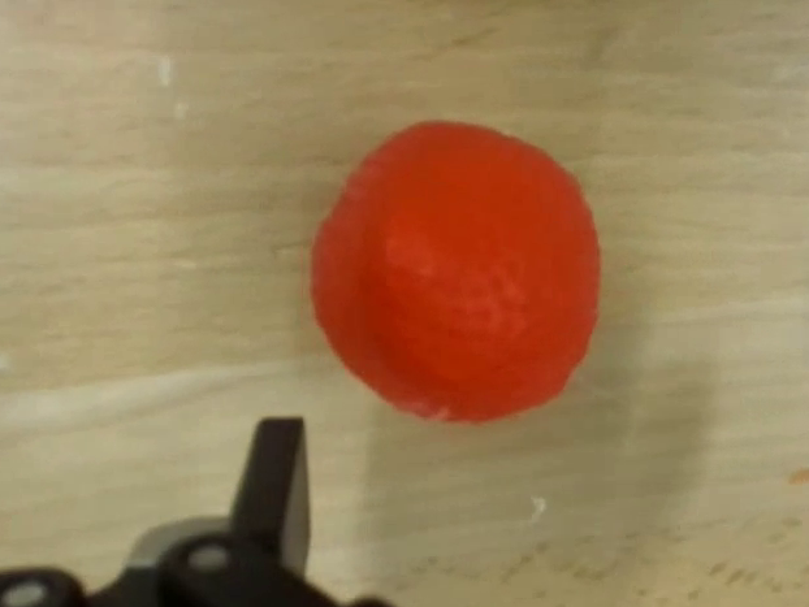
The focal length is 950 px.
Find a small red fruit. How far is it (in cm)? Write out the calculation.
Pixel: (453, 271)
Edge pixels: (311, 259), (599, 284)
Size in pixels = sqrt((599 - 311)^2 + (284 - 259)^2) = 289 px
Real size ≈ 4.4 cm
Distance from the camera = focal length * real size / size in pixels = 950 * 4.4 / 289 = 14.5 cm
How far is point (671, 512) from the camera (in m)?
0.177
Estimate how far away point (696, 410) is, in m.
0.172
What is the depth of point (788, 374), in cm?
17.0
